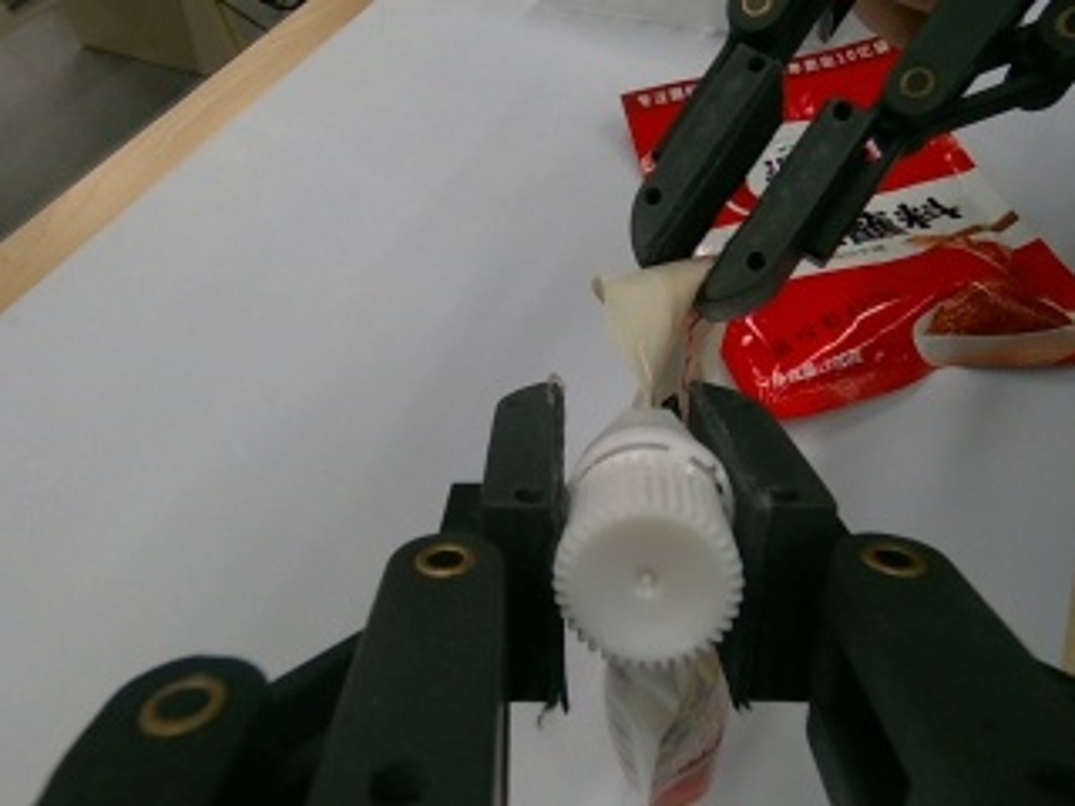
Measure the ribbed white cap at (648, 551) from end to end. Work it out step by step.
Real span ~ 3.2 cm
Edges: (648, 411), (648, 663)
Span in pixels = 663 - 411 = 252 px
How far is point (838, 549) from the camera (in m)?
0.073
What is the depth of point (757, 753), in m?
0.226
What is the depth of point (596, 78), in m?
0.447
